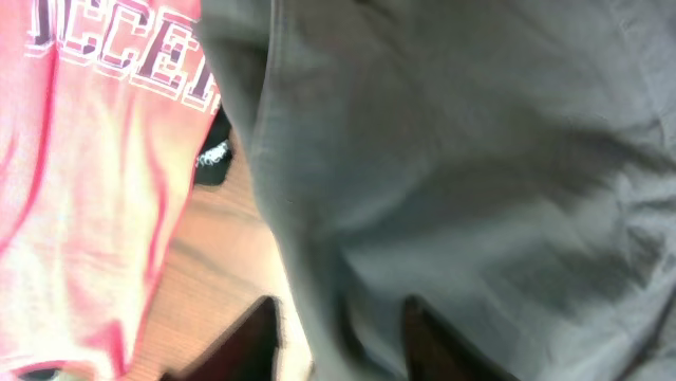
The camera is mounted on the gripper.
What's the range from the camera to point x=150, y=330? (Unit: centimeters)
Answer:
I'd say 33.8 cm.
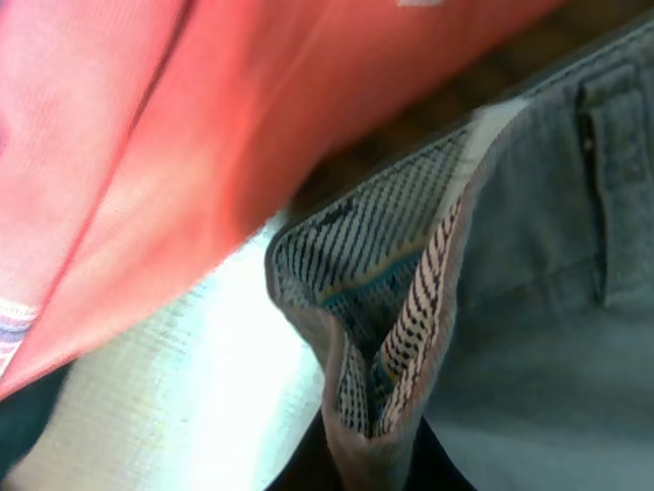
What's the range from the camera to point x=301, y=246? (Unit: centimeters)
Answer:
I'd say 9.9 cm.
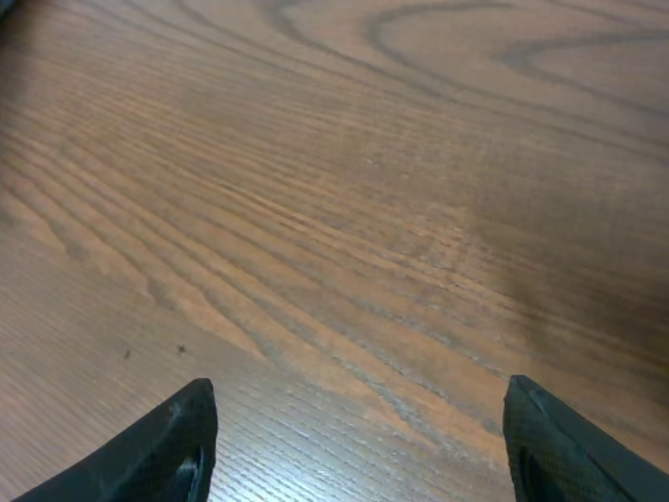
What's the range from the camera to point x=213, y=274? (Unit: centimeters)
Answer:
I'd say 29.8 cm.
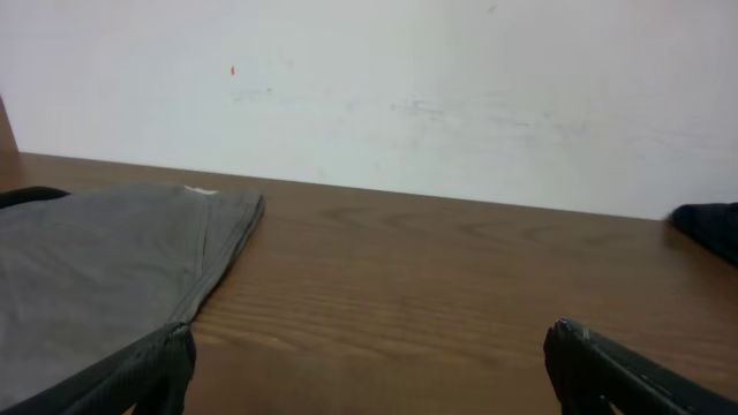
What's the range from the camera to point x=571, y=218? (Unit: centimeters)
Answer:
I'd say 63.2 cm.
